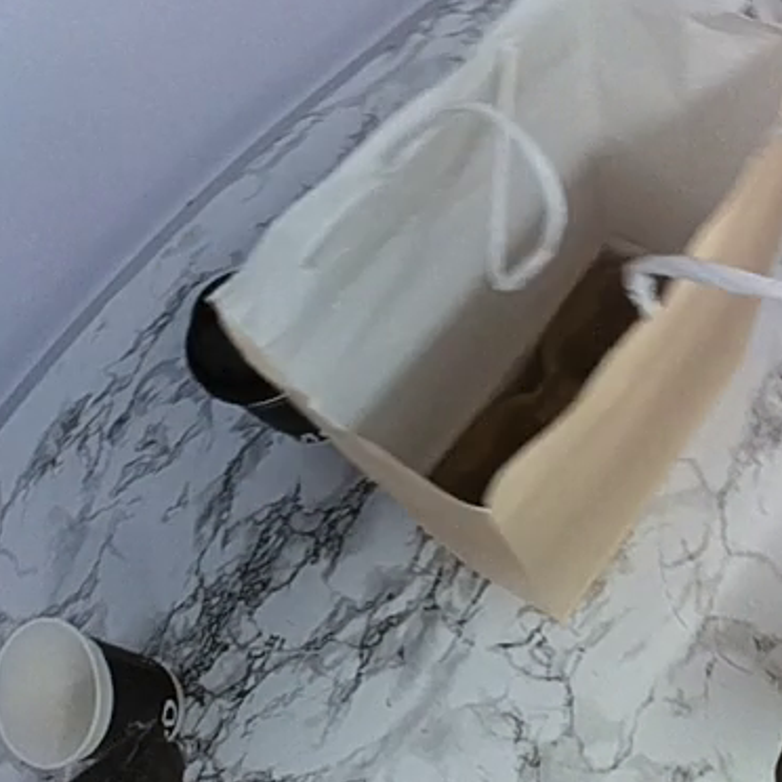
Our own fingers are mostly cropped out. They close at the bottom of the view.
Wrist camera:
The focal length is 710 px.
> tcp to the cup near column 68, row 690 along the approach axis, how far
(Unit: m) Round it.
0.17
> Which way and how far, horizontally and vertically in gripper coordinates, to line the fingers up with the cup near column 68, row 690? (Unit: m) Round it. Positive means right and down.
[-0.23, 0.19]
